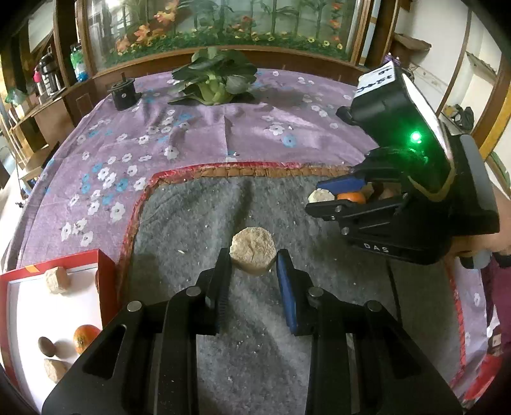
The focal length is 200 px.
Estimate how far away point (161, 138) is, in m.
0.27
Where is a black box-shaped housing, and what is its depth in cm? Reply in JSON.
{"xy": [388, 105], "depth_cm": 6.2}
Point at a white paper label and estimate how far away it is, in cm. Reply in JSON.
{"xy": [378, 81], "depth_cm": 7.0}
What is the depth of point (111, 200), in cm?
20.0
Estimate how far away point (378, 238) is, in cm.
11.4
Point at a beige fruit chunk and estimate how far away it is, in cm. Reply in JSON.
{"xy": [252, 254], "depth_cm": 11.2}
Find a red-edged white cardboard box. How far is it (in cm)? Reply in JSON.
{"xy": [104, 271], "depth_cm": 12.8}
